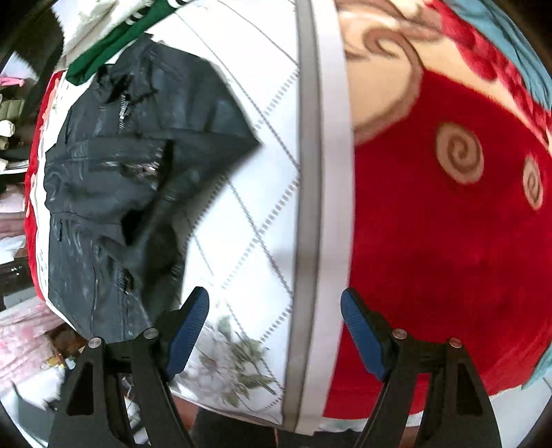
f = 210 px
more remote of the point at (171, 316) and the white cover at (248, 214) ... the white cover at (248, 214)
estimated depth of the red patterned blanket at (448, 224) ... 0.150 m
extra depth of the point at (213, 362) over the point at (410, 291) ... 0.060 m
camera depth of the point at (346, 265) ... 0.174 m
